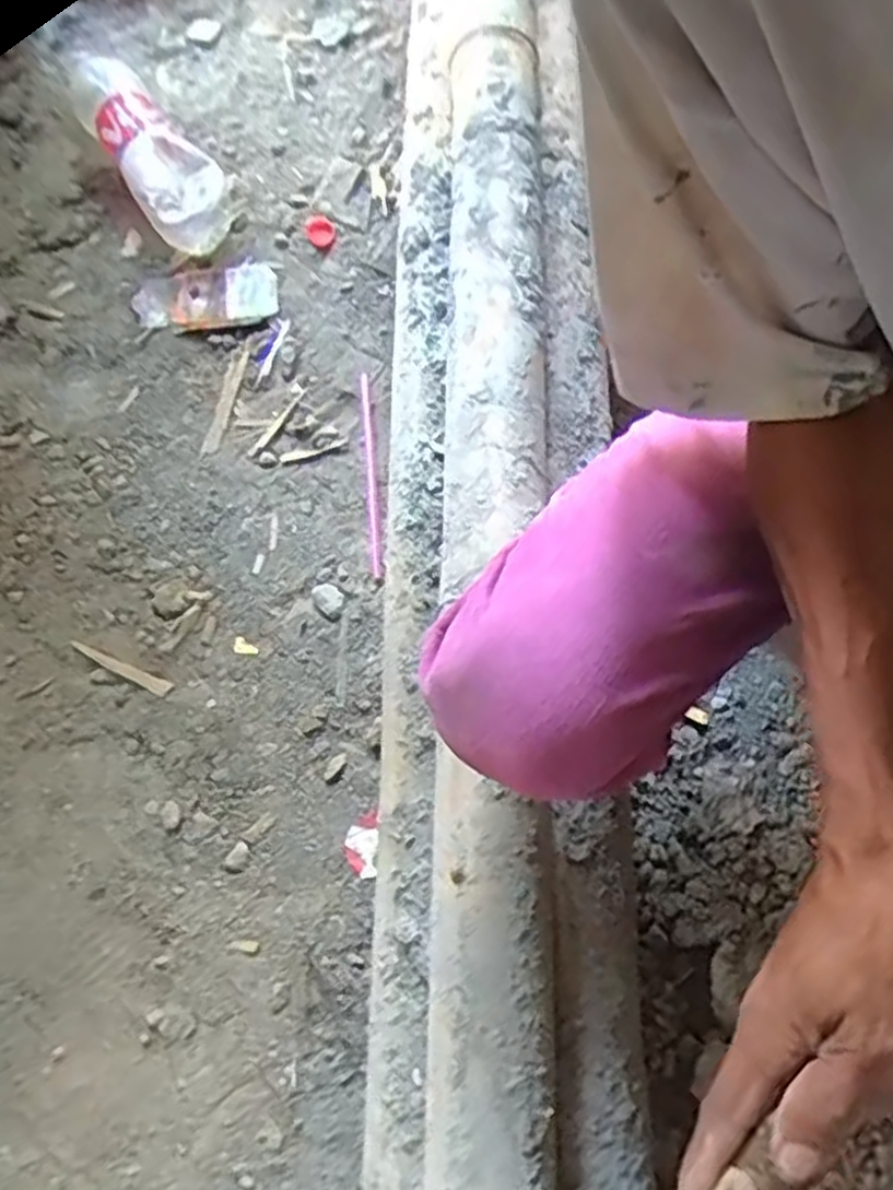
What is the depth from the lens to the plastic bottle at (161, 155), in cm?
95.1
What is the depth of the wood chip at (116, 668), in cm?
80.8
